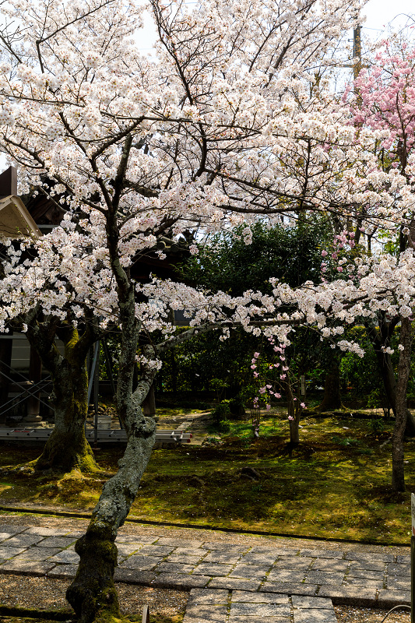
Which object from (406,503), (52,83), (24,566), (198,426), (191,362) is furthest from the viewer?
(191,362)

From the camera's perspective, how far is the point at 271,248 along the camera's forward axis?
32.5 feet

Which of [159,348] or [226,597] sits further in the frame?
[159,348]

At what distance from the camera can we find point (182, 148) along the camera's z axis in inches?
282

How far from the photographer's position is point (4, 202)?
823 cm

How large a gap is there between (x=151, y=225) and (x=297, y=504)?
4.30 meters

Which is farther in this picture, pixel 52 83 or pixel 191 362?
pixel 191 362

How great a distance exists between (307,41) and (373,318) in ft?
15.7

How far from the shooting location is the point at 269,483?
820 cm

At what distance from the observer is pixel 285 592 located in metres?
4.64

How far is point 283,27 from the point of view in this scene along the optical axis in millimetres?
8719

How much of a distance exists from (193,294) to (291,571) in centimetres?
359

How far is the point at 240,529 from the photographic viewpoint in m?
6.60

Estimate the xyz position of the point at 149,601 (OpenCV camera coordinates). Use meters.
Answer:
(-0.47, 2.34, 4.55)

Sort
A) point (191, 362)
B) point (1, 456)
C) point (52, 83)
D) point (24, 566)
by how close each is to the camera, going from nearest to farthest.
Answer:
point (52, 83) → point (24, 566) → point (1, 456) → point (191, 362)

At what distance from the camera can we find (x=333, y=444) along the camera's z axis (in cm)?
1088

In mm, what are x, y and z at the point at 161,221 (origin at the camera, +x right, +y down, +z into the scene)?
(-503, -985, 6160)

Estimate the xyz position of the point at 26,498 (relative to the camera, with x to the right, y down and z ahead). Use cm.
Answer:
(-240, 249, 748)

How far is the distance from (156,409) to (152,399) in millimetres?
2158

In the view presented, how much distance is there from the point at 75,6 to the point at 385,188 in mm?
5557

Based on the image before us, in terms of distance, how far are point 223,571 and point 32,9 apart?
772cm

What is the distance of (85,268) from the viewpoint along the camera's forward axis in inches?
267
